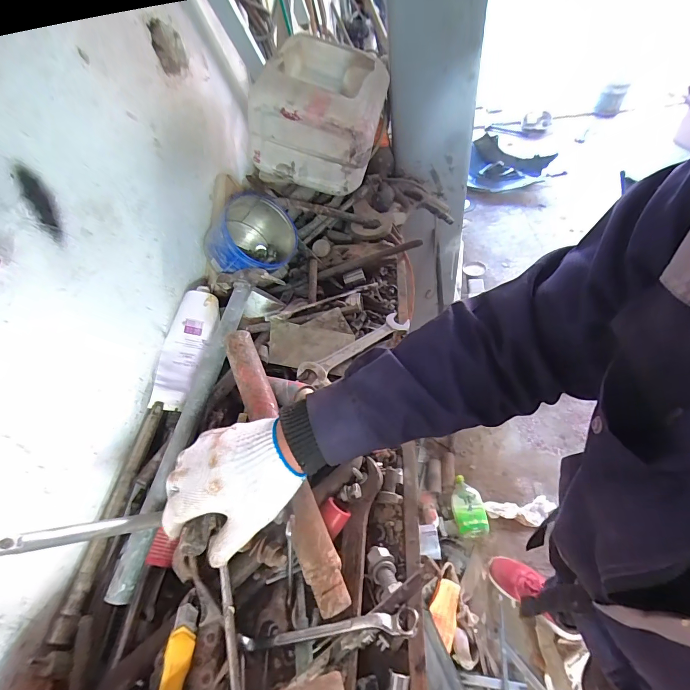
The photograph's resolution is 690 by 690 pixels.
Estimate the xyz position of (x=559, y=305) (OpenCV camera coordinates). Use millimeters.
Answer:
(180, -33, 302)

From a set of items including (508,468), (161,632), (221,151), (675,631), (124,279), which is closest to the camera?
(675,631)

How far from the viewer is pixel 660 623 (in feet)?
0.732

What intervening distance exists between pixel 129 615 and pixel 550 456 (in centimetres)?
143.9

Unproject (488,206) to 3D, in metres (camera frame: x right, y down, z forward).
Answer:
(0.955, -0.919, 2.385)

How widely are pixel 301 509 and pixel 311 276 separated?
1.335ft

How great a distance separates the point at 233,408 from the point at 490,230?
2.162 meters

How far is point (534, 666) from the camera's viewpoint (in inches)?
41.01

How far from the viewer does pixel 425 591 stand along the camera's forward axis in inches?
44.84

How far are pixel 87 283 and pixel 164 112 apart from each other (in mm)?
334

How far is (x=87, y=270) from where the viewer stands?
1.369ft

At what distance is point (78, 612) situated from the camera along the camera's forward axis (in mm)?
368

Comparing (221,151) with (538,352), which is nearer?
(538,352)

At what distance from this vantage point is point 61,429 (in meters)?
0.382

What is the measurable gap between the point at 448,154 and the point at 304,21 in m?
0.857

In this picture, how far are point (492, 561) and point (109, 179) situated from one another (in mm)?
1416

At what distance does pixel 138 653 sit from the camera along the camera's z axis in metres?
0.368

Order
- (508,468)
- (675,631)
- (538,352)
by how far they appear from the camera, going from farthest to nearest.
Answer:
(508,468), (538,352), (675,631)

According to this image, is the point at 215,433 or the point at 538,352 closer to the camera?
the point at 538,352

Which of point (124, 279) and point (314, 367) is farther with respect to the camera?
point (314, 367)

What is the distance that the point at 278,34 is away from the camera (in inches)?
39.46

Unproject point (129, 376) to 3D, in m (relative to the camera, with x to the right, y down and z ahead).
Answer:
(-0.282, 0.042, 0.480)

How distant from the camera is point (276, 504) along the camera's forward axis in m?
0.378
